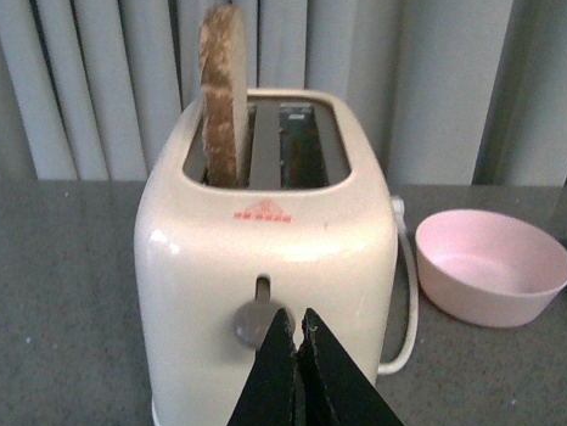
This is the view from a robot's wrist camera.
1. Looking at this photo, what's the depth of the toaster located at (267,268)?
A. 36.9 centimeters B. 10.1 centimeters C. 19.3 centimeters D. 5.3 centimeters
C. 19.3 centimeters
2. What's the z-distance of the point at (533,119) from the camera?
A. 96.0 centimeters B. 56.5 centimeters
B. 56.5 centimeters
3. Let me know the depth of the point at (358,102).
A. 79.5 centimeters B. 56.7 centimeters
B. 56.7 centimeters
4. Tell me: the point at (344,54) or the point at (346,229), which is nearer the camera?
A. the point at (344,54) B. the point at (346,229)
B. the point at (346,229)
5. Calculate the distance from the point at (40,192) to the point at (243,97).
A. 19.4 centimeters B. 10.1 centimeters C. 70.8 centimeters D. 37.0 centimeters
D. 37.0 centimeters
6. I'm trying to figure out if the point at (476,125) or the point at (243,97) is closer to the camera. Which?
A. the point at (243,97) B. the point at (476,125)
A. the point at (243,97)
7. Checking: how far is the point at (40,192) from my camera right now?
A. 88.0 centimeters B. 55.0 centimeters
B. 55.0 centimeters
